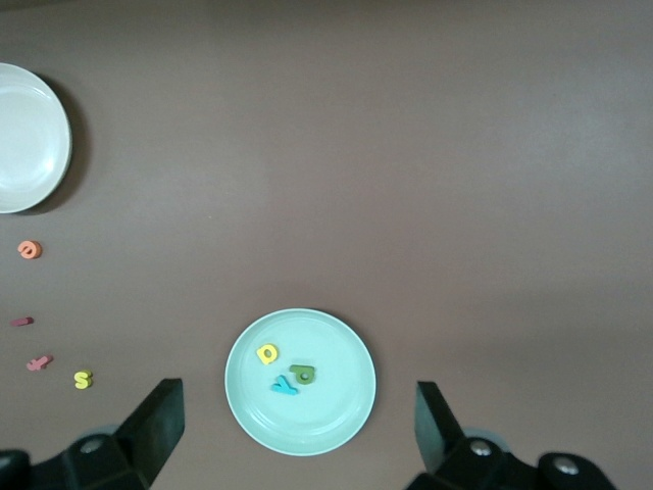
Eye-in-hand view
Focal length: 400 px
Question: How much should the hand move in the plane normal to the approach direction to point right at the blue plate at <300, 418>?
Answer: 1.0 inches left / 8.5 inches down

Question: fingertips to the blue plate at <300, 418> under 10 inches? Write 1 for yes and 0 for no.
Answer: 0

